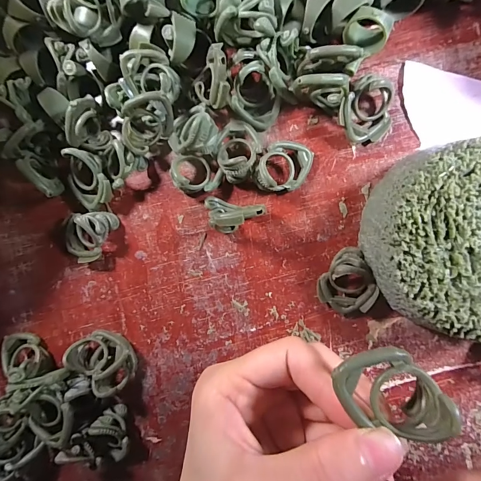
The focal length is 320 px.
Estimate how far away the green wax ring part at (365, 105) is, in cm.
19.2
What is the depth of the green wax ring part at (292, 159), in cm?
19.5
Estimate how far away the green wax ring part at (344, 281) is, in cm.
19.6
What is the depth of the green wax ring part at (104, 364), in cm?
21.6
